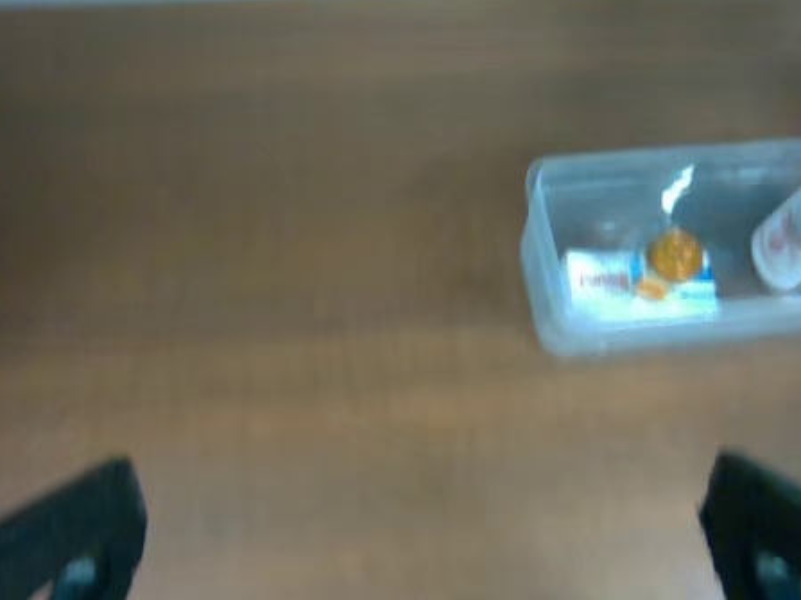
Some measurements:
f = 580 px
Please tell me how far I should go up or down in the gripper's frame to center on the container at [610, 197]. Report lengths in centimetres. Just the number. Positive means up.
-7.7
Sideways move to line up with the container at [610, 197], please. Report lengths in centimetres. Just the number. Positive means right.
14.8
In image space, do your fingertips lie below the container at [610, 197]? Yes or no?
Yes.
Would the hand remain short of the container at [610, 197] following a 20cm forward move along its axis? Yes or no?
Yes.
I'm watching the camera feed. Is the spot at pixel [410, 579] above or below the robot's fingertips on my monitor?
Below.
